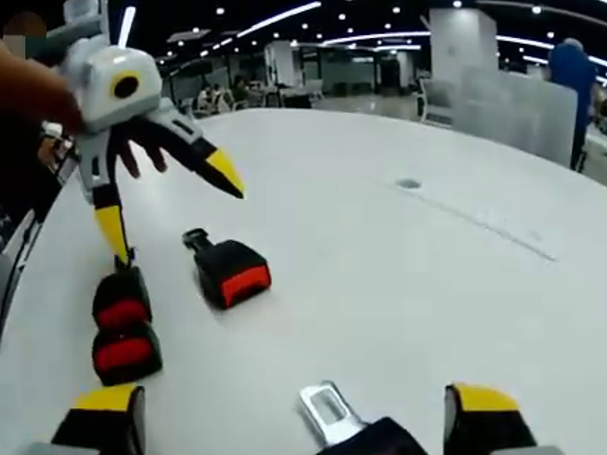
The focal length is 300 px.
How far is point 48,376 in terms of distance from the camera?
15.7cm

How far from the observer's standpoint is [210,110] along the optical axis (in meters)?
5.527

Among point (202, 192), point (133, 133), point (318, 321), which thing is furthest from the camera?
point (202, 192)

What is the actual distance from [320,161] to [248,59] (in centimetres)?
631.0

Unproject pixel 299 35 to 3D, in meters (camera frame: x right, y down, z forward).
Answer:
(-0.011, -4.153, 5.476)

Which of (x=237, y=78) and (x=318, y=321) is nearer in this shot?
(x=318, y=321)

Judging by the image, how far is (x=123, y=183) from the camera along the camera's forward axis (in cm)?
61.0

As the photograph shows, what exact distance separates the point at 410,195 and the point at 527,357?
0.973 ft

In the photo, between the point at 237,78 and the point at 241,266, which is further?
the point at 237,78

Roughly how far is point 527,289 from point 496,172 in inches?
15.71

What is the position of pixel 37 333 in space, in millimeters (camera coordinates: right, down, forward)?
(-271, 100, 198)

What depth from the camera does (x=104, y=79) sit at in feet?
0.571

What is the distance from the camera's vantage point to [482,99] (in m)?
0.827

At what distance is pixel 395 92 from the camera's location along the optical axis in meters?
5.362

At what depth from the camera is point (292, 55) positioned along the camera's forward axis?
18.114ft

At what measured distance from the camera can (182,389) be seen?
0.539ft

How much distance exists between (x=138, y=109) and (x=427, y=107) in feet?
9.964

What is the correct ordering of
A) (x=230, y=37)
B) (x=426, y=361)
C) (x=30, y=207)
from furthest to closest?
(x=230, y=37), (x=30, y=207), (x=426, y=361)

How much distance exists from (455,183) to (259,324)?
41.3cm

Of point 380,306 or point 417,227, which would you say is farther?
point 417,227

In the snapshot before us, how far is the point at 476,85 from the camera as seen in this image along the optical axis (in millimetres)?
834

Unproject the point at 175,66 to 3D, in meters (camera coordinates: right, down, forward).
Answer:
(-2.708, -3.629, 5.451)

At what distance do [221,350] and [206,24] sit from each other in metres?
6.740
